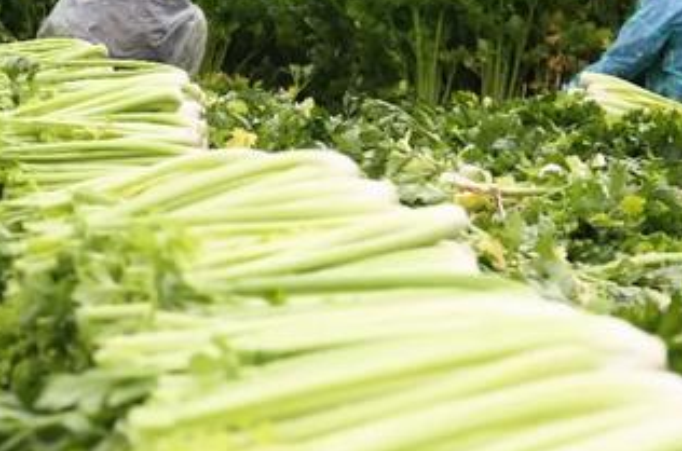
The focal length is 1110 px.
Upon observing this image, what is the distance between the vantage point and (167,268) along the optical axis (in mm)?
2190

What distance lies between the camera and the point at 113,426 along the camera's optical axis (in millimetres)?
1939

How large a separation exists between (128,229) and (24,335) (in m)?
0.33

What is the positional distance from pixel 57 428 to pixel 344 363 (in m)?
0.55

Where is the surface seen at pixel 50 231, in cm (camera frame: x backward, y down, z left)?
(-266, 2, 70)

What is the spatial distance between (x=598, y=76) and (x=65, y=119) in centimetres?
455

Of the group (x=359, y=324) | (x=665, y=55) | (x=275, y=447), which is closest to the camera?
(x=275, y=447)

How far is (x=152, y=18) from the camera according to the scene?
25.5 ft

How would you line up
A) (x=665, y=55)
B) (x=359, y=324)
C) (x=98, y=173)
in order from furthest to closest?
(x=665, y=55)
(x=98, y=173)
(x=359, y=324)

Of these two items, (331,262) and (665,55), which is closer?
(331,262)

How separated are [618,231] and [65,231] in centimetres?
247

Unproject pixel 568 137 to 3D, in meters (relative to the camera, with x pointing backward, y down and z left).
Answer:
(-5.97, -0.47, -1.20)

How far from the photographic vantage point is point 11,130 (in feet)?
13.0

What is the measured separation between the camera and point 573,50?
10559 mm

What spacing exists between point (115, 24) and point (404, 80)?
135 inches

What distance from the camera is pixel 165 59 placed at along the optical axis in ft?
26.1

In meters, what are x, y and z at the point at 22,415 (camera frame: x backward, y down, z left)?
(-1.98, 0.34, 0.58)

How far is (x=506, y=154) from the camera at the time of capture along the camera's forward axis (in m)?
5.58

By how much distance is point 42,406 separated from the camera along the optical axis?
1.97 m

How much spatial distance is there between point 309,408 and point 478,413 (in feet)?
0.91

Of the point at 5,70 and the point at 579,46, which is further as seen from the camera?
the point at 579,46

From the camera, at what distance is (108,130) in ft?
12.9

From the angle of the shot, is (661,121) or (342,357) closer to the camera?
(342,357)
